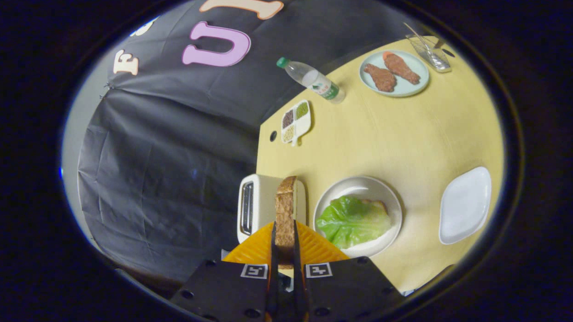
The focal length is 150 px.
- Work out how far the pale plate at pixel x=395, y=73 is from the camera's viewpoint.
- 24.5 cm
- quick q: the yellow table at pixel x=394, y=136 under 20 cm from the cam?
- Nope
- Estimate depth: the round white plate at pixel x=384, y=196.
- 24.2 cm
- Say whether the white toaster at pixel x=260, y=205 is located less than 10 cm from the camera that shot this.
- Nope
- How far back from the lens is the green lettuce leaf at pixel x=352, y=220?
- 27.0 cm
- Report the point-to-point distance between the green lettuce leaf at pixel x=352, y=220 and the round white plate at pixel x=384, y=196.
- 8.8 cm
- Quick one: depth of the point at x=217, y=129?
- 83.6 cm
